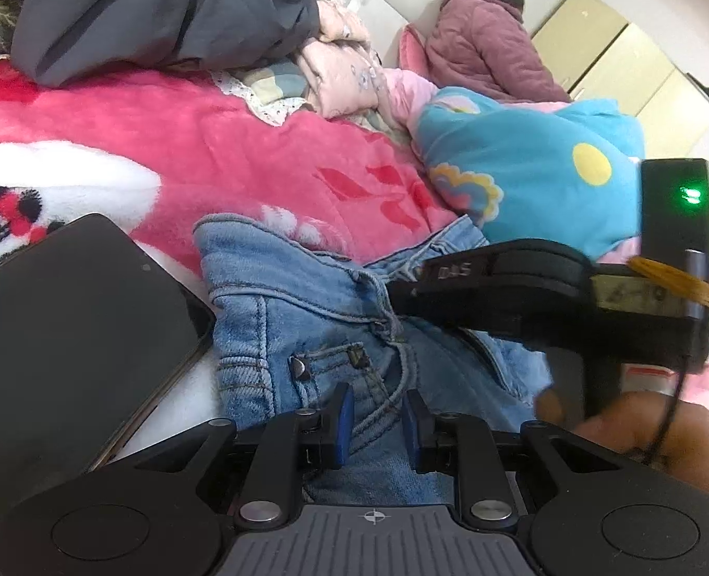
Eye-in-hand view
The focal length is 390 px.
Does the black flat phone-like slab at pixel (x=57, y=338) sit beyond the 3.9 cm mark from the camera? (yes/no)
Yes

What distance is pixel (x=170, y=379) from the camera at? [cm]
11.2 cm

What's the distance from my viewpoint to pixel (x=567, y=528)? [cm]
4.8 cm

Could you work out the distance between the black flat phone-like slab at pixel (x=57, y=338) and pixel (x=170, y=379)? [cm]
4.0 cm

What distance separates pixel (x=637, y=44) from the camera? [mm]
1332 mm

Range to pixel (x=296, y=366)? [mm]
133 mm

